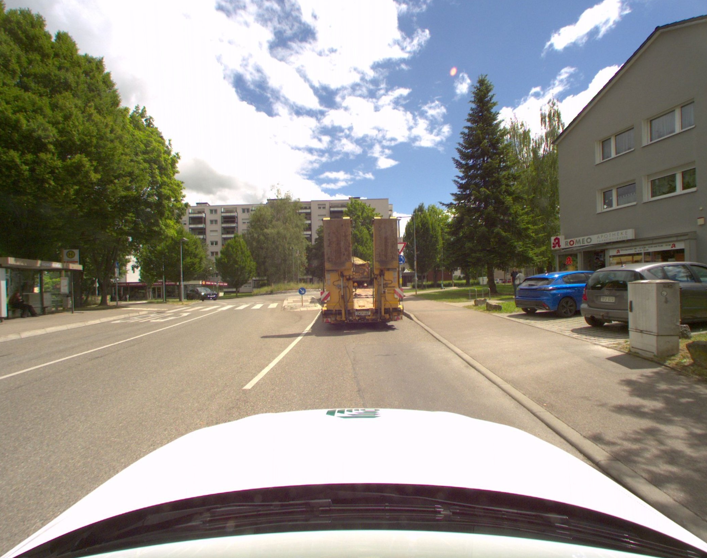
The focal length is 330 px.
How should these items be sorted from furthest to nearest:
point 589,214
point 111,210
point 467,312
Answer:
point 589,214, point 111,210, point 467,312

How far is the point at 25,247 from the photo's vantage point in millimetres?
15267

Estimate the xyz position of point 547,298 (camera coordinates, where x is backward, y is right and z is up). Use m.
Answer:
(-10.53, 6.17, -0.64)

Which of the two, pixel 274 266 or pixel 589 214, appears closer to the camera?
pixel 589 214

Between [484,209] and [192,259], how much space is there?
2568 cm

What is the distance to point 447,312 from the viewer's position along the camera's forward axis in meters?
13.7

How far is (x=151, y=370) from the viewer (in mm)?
5731

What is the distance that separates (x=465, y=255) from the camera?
25252mm

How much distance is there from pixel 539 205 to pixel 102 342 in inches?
1189

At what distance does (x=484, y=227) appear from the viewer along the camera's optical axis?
24.9 m

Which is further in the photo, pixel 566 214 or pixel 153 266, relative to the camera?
pixel 153 266

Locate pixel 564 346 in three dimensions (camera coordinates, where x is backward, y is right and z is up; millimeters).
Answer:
(-6638, 4227, -1331)

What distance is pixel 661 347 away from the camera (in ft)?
17.4

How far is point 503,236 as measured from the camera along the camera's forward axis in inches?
881

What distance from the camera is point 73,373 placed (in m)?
5.55

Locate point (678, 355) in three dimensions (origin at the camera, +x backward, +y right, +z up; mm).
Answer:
(-5123, 5014, -1172)

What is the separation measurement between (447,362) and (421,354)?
2.24 feet

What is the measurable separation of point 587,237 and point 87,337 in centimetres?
2375

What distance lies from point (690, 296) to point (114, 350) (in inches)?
516

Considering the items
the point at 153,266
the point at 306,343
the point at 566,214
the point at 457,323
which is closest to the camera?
the point at 306,343

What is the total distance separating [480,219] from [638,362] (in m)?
20.0

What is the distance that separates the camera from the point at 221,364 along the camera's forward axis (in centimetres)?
613
